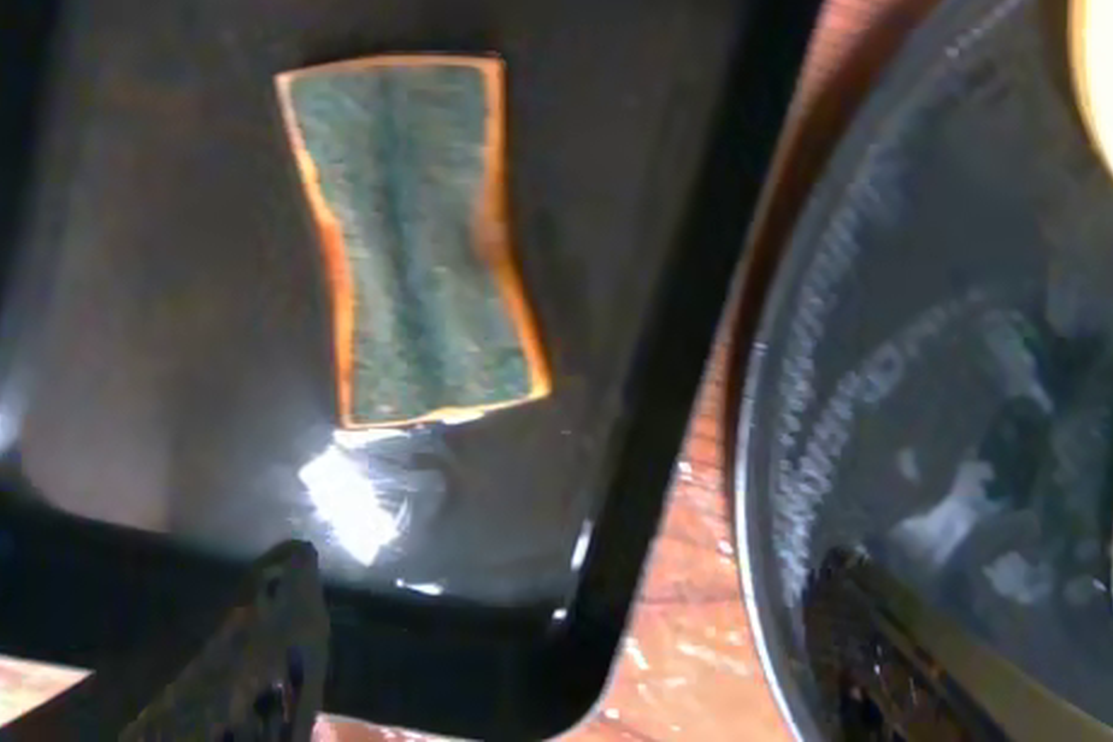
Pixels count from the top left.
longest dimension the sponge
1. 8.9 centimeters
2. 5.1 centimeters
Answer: 1
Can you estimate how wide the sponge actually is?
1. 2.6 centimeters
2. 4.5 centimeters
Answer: 2
